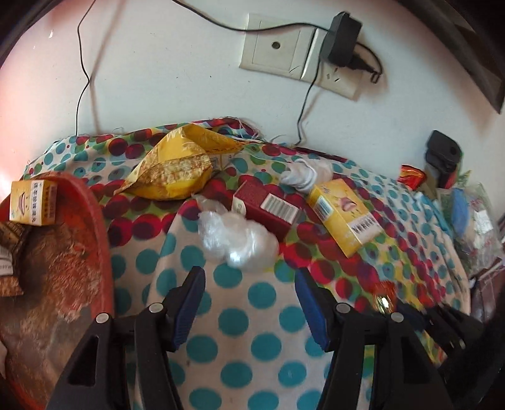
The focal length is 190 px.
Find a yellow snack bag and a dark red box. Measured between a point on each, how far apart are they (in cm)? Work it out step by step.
Yellow snack bag: at (176, 170), depth ≈ 15.6 cm
Dark red box: at (268, 207), depth ≈ 17.6 cm
Offset across the image ≈ 8.6 cm
Depth offset = 17.6 - 15.6 = 2.0 cm
Distance = √(offset across the image² + depth offset²) = √(8.6² + 2.0²) = 8.8 cm
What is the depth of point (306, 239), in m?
0.197
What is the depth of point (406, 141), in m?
0.260
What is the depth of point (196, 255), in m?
0.164
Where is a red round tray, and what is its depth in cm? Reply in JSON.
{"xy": [95, 226], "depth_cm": 12.2}
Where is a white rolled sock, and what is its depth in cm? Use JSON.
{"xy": [300, 175], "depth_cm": 20.9}
